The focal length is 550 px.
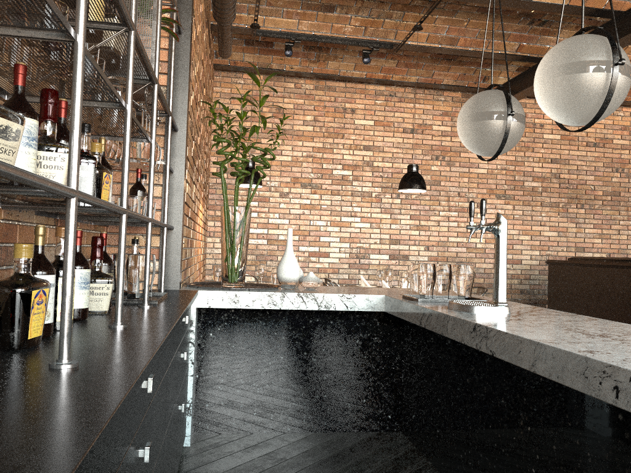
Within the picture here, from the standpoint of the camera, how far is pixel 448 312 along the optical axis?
2.47 m

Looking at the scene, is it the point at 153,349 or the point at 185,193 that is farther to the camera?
the point at 185,193

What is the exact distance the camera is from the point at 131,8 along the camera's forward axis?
1.69 metres

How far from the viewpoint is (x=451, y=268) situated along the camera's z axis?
3.13 metres

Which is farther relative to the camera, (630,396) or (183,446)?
(183,446)

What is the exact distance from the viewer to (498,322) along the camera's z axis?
2.17 m

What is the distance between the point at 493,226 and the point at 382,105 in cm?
548

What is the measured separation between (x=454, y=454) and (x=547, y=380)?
37.7 inches

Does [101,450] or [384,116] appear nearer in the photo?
[101,450]

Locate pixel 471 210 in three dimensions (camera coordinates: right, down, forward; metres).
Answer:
(0.76, -0.13, 2.65)

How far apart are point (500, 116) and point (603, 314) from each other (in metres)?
3.92

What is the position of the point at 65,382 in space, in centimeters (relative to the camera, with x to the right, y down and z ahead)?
(-46, 27, 100)

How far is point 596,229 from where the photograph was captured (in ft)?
26.9

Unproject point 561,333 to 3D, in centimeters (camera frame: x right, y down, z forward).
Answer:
(86, 34, 191)

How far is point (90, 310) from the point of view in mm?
1925

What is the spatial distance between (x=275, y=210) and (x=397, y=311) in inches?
178

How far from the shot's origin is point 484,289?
17.9ft

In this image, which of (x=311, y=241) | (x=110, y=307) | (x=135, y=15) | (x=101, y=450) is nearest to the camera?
(x=101, y=450)

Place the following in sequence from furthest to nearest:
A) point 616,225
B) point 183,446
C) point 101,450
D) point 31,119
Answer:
point 616,225, point 183,446, point 31,119, point 101,450

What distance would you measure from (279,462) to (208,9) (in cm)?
411

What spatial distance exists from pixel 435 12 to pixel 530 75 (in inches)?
72.2

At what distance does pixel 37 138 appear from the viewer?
1265 mm

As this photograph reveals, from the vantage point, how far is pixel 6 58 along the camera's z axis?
1.31 m
